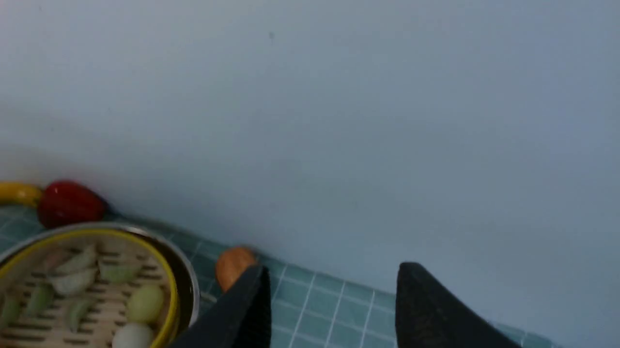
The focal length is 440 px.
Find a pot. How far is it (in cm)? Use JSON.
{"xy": [188, 282], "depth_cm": 58.3}
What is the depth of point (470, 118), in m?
0.418
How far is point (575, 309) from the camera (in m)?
0.605
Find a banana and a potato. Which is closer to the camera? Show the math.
Banana: pixel (14, 193), depth ~ 69.7 cm
Potato: pixel (232, 263), depth ~ 63.0 cm
Depths: 63.0 < 69.7
Answer: potato
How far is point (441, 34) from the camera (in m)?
0.363
